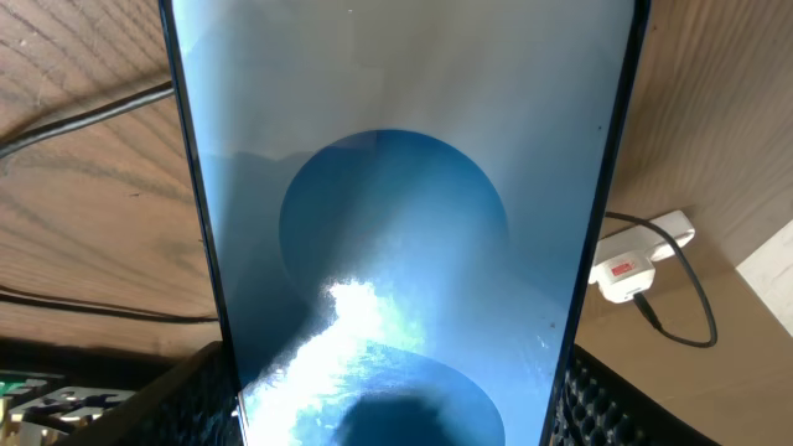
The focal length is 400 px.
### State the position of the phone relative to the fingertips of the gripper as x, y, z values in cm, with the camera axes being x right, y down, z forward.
[0.2, -5.2, -2.3]

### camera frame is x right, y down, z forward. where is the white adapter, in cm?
[22.8, 2.6, 39.8]

